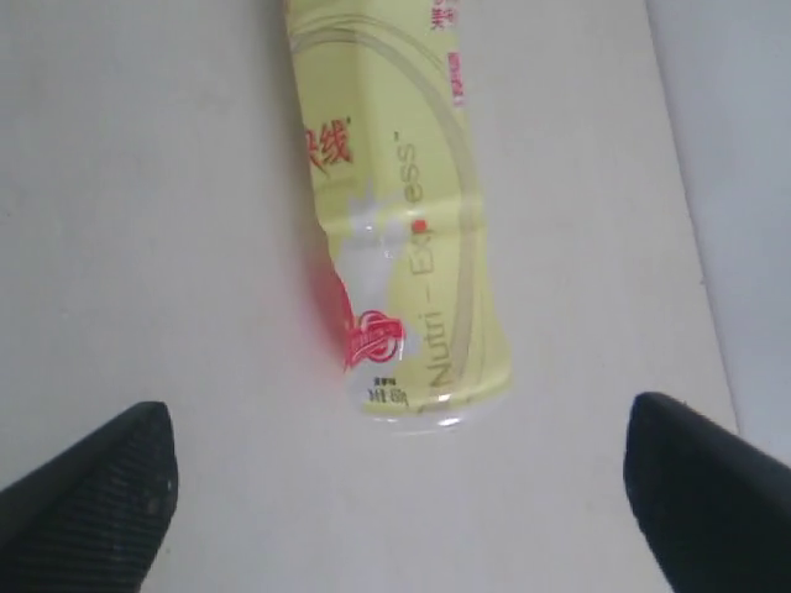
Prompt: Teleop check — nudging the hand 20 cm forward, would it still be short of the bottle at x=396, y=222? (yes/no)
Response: No.

